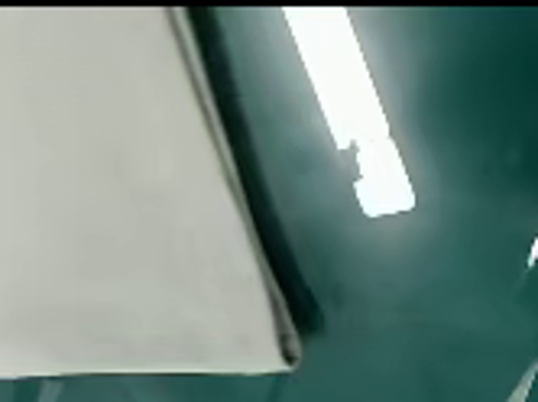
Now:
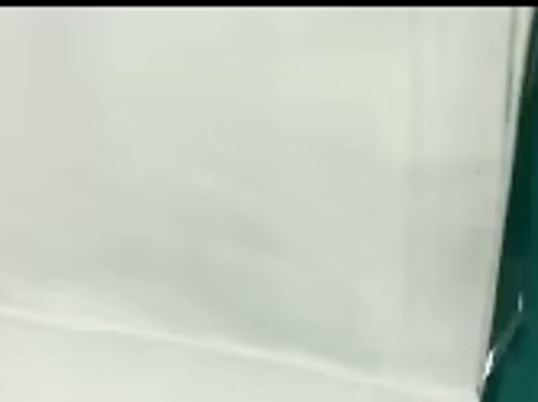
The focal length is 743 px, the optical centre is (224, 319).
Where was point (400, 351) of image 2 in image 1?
out of view
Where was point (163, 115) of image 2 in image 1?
out of view
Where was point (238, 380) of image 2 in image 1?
out of view
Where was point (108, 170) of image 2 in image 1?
out of view
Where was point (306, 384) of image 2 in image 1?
out of view
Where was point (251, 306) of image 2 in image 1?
out of view
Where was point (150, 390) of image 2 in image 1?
out of view
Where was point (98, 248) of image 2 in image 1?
out of view
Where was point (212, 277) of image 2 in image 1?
out of view
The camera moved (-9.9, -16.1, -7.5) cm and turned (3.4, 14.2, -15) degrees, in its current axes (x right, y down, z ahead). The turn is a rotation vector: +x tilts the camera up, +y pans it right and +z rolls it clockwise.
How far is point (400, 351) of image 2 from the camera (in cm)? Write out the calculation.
Same point in image 1: out of view, so can't triangulate
Estimated depth ~ 23.3 cm
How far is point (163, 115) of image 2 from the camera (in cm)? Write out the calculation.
Same point in image 1: out of view, so can't triangulate
Estimated depth ~ 22.6 cm
